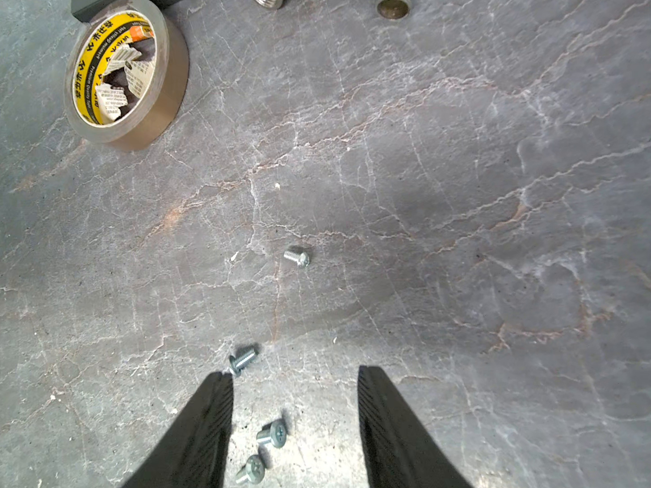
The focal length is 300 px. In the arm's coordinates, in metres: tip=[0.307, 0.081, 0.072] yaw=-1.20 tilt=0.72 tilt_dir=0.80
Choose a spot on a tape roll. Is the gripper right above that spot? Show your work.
Tape roll: pixel (129, 20)
Where the gripper would land: (338, 350)
Error right in the image ≈ -0.147 m
Error up in the image ≈ 0.206 m
Image right, in the arm's axes = (cos(yaw), sin(yaw)) = (cos(-1.20), sin(-1.20)) = (0.362, -0.932)
Image up, in the arm's axes = (-sin(yaw), cos(yaw)) = (0.932, 0.362)
Move = error right × image right + error up × image up = -0.147 × (0.362, -0.932) + 0.206 × (0.932, 0.362) = (0.139, 0.212) m
Target = tip + move = (0.307, 0.081) + (0.139, 0.212) = (0.446, 0.293) m
Distance to move = √(0.139² + 0.212²) = 0.254 m
Lined up (within 0.02 m)? 0.254 ≥ 0.02, so no
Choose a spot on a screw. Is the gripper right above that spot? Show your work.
Screw: pixel (252, 473)
Where the gripper would land: (338, 350)
Error right in the image ≈ -0.046 m
Error up in the image ≈ -0.059 m
Image right, in the arm's axes = (cos(yaw), sin(yaw)) = (cos(-1.20), sin(-1.20)) = (0.362, -0.932)
Image up, in the arm's axes = (-sin(yaw), cos(yaw)) = (0.932, 0.362)
Move = error right × image right + error up × image up = -0.046 × (0.362, -0.932) + (-0.059) × (0.932, 0.362) = (-0.072, 0.022) m
Target = tip + move = (0.307, 0.081) + (-0.072, 0.022) = (0.235, 0.103) m
Distance to move = √((-0.072)² + 0.022²) = 0.075 m
Lined up (within 0.02 m)? 0.075 ≥ 0.02, so no
